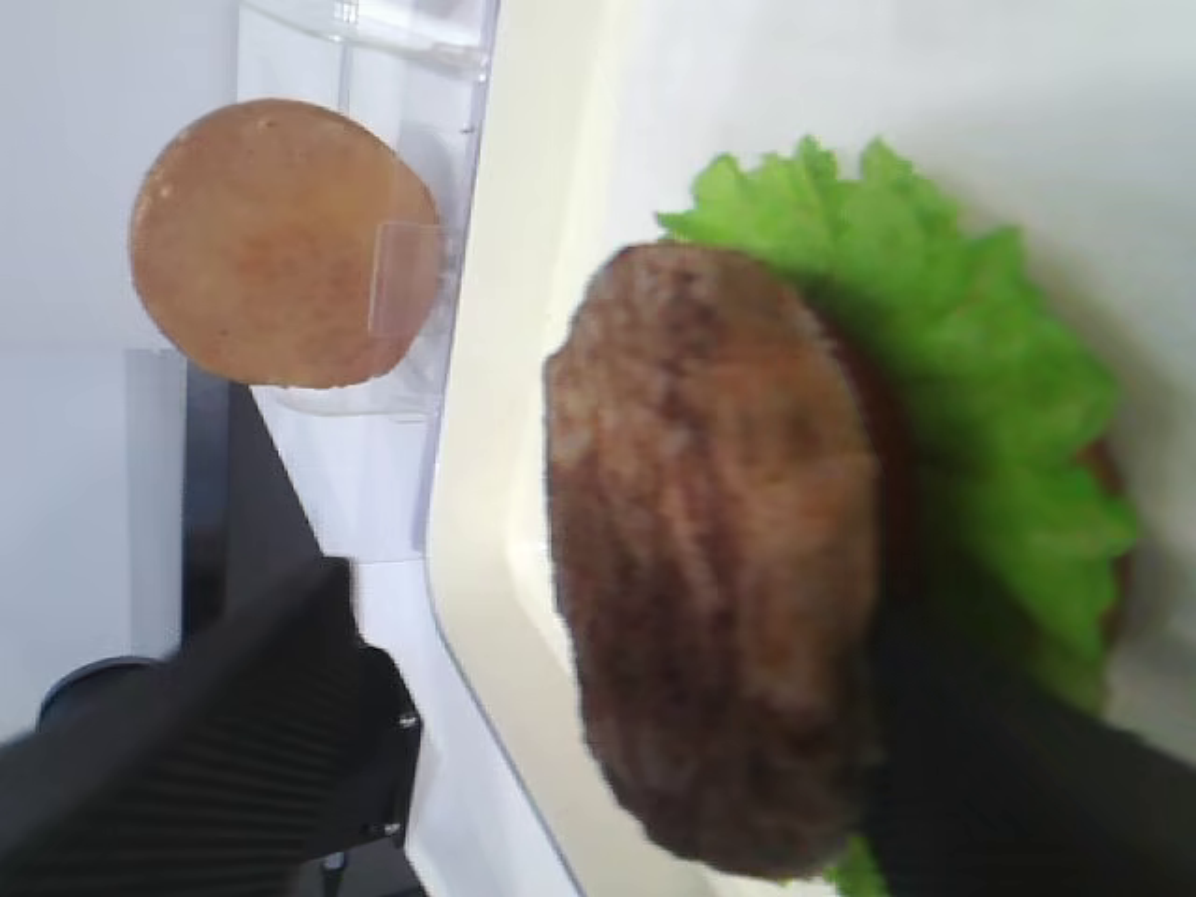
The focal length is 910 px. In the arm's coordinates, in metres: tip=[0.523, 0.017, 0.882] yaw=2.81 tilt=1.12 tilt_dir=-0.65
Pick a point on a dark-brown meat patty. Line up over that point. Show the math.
Dark-brown meat patty: at (720, 563)
Going straight down, the gripper lands at: (613, 605)
Gap right in the image ≈ 0.019 m
Gap up in the image ≈ 0.010 m
Image right, in the arm's axes = (cos(yaw), sin(yaw)) = (cos(2.81), sin(2.81)) = (-0.946, 0.326)
Image up, in the arm's axes = (-sin(yaw), cos(yaw)) = (-0.326, -0.946)
Move = gap right × image right + gap up × image up = 0.019 × (-0.946, 0.326) + 0.010 × (-0.326, -0.946) = (-0.021, -0.003) m
Goal = tip + move = (0.523, 0.017) + (-0.021, -0.003) = (0.502, 0.014) m
Distance to move = √((-0.021)² + (-0.003)²) = 0.021 m
Lined up to begin with (within 0.02 m)? 0.021 ≥ 0.02, so no
